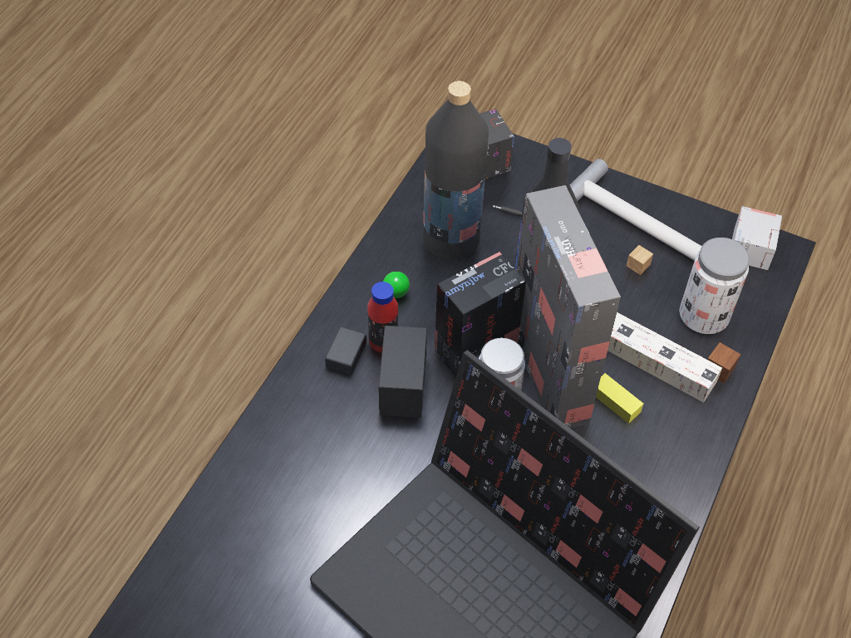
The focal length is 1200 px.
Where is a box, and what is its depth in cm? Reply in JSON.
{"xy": [402, 371], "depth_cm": 162.4}
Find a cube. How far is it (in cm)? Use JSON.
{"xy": [725, 360], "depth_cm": 169.2}
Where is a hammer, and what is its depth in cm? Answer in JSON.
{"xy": [628, 210], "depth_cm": 186.8}
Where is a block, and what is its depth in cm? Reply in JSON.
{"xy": [618, 399], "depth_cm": 166.4}
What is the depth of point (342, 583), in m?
1.508
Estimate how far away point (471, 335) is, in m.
1.629
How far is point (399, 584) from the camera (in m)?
1.509
